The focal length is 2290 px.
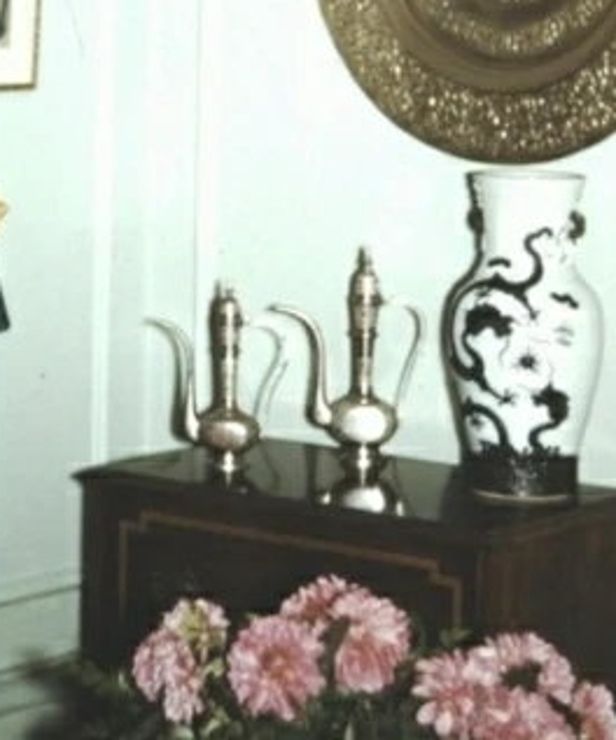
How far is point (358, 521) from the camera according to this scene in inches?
138

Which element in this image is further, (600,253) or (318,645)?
(600,253)

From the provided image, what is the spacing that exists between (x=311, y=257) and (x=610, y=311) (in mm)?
605

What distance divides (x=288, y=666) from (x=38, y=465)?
83.4 inches

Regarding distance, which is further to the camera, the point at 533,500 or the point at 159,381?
the point at 159,381

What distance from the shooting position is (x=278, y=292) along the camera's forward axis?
413cm

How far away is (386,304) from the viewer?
3.97 meters

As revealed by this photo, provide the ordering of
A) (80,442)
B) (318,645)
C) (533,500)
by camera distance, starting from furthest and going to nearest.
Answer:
(80,442)
(533,500)
(318,645)

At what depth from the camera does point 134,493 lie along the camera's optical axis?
150 inches

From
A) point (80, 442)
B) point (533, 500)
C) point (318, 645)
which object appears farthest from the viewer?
point (80, 442)

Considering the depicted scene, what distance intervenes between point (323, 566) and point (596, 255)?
0.68 metres

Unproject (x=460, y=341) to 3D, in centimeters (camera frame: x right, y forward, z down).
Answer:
(24, 362, -4)

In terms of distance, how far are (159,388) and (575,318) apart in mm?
1046

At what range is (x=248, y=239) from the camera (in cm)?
416

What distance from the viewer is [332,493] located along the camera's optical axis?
3649 mm

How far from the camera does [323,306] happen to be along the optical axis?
4.07m

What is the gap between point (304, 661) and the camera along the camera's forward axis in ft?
6.86

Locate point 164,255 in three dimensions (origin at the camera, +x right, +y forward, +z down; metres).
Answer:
(-0.27, 4.26, -0.21)

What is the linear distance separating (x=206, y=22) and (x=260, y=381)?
26.1 inches

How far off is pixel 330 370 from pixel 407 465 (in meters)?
0.29

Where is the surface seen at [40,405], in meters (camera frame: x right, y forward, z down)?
(-0.48, 4.13, 0.06)

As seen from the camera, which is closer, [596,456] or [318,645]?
[318,645]

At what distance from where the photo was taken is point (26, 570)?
4.16 m
